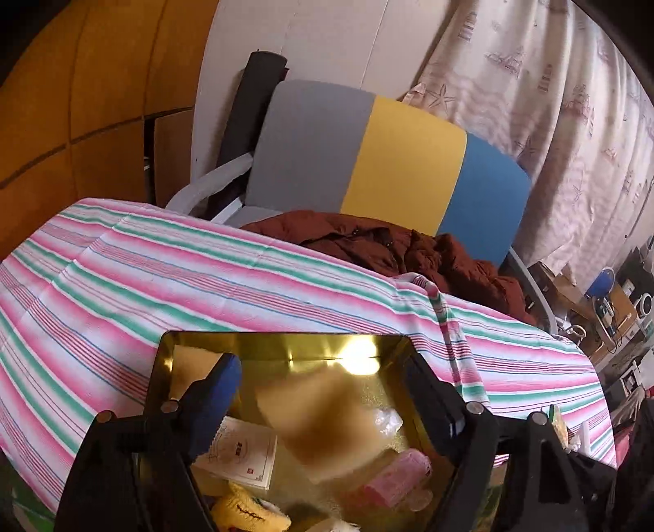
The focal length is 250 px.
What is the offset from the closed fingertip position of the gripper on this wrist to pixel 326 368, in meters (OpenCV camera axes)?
(0.006, 0.060, 0.152)

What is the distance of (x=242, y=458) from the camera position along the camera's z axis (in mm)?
149

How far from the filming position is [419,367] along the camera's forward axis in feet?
0.325

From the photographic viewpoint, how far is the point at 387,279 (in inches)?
17.86

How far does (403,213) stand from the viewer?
85.8 cm

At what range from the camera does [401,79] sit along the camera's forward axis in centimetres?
76.0

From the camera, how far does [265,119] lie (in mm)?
775

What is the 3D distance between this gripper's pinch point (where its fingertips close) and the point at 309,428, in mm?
146

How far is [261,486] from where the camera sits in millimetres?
135

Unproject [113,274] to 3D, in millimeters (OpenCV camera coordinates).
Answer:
(-330, -18, 300)

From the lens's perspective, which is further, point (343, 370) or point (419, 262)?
point (419, 262)

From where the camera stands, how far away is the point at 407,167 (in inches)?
30.80

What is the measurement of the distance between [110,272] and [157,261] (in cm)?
8.9

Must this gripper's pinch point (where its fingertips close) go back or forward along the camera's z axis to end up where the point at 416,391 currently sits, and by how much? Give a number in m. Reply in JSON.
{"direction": "back", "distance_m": 0.035}

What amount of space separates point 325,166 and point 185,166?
32.98 inches

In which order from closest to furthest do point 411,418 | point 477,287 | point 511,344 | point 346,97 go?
1. point 411,418
2. point 511,344
3. point 477,287
4. point 346,97

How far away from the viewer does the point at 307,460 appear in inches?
7.87

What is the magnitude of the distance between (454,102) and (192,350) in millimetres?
1204

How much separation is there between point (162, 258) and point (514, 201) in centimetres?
118.0

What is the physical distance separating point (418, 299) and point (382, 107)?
2.373 ft

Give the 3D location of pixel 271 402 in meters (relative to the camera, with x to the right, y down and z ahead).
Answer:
(-0.051, 0.121, 0.239)

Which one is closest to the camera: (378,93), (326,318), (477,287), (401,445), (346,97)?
(401,445)

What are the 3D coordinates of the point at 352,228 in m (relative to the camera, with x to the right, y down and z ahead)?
(0.080, -0.147, 0.626)

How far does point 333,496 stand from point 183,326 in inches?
10.07

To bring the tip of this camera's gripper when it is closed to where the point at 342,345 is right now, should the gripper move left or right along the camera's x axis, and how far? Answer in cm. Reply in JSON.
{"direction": "right", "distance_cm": 2.4}

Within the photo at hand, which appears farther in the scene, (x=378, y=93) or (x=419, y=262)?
(x=378, y=93)

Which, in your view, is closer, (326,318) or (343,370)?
(343,370)
